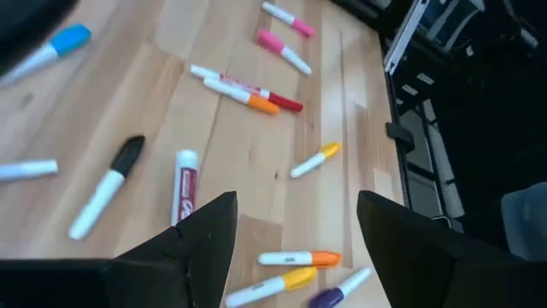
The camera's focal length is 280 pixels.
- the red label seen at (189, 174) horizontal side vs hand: left
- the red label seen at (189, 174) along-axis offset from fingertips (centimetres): 11
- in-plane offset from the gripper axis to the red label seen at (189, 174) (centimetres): left by 8, down by 4
